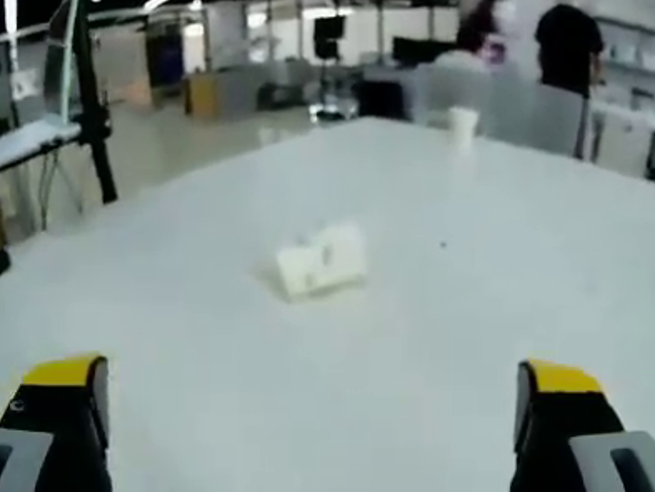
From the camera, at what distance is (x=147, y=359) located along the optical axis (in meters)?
0.265

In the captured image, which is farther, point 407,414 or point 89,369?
point 407,414

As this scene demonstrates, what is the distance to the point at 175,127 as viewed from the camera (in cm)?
488.0

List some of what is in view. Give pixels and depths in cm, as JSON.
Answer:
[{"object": "tipped cup", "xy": [320, 261], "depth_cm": 32.1}, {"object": "table", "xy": [424, 437], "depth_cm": 20.9}]

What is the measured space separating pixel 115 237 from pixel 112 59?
5.975m

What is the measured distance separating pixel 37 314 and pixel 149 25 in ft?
20.479

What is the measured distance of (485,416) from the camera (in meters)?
0.217

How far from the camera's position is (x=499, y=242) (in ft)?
1.379

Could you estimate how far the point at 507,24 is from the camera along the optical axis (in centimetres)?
218.7

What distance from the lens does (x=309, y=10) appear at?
482.6 centimetres

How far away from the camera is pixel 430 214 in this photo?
492 mm

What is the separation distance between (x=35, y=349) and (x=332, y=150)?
684 mm

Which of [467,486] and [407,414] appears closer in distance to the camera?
[467,486]

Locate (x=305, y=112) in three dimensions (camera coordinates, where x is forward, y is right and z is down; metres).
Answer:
(5.268, -0.329, -2.091)

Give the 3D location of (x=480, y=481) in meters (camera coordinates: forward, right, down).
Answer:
(0.173, 0.098, 0.152)

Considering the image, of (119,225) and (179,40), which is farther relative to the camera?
(179,40)

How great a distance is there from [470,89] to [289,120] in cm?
411.9

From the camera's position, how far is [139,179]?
3024 mm
